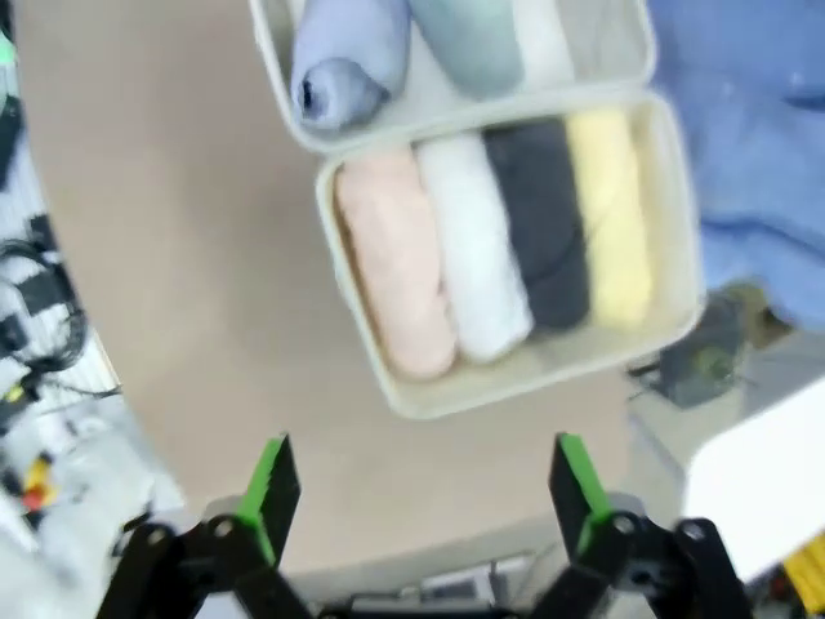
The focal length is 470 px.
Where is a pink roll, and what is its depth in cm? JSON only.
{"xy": [384, 205], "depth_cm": 35.4}
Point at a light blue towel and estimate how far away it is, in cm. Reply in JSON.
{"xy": [351, 54], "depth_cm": 26.3}
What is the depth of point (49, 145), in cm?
38.0
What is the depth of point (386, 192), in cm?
35.2
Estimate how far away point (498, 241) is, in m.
0.390
